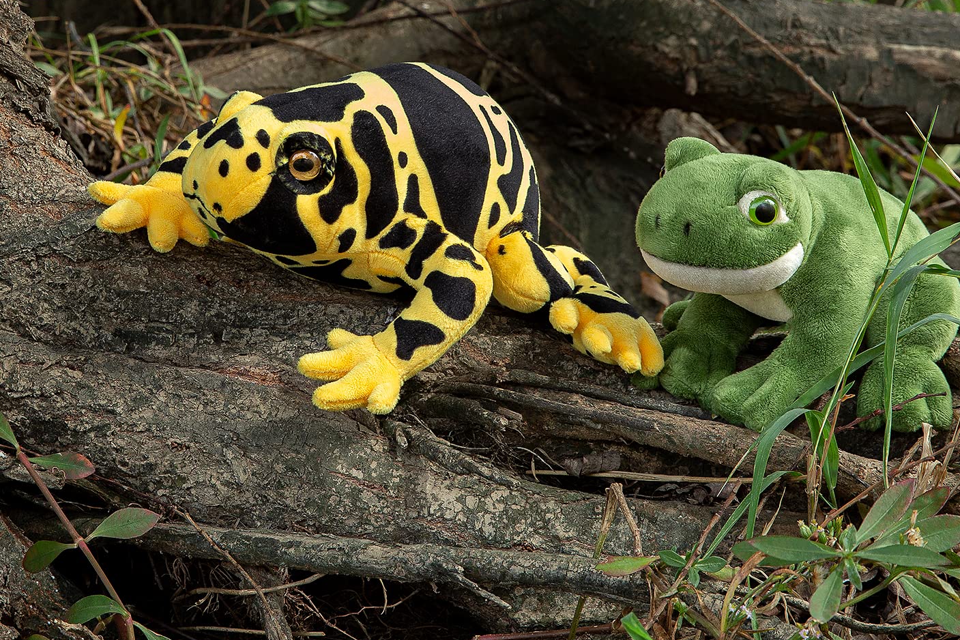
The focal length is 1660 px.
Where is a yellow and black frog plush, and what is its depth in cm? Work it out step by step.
Pixel: (383, 217)
Edges: (99, 182), (658, 344)
Size in pixels = √((658 - 99)² + (344 - 182)²) = 582 px
Actual size ≈ 25.5 cm
Depth = focal length · actual size / size in pixels = 1660 · 25.5 / 582 = 72.7 cm
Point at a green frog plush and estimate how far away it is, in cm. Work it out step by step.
Pixel: (787, 284)
Edges: (645, 196), (951, 397)
Size in pixels = √((951 - 645)² + (397 - 196)²) = 366 px
Actual size ≈ 16.3 cm
Depth = focal length · actual size / size in pixels = 1660 · 16.3 / 366 = 73.9 cm
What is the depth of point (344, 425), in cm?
73.6
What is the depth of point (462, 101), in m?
0.762
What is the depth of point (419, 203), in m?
0.734
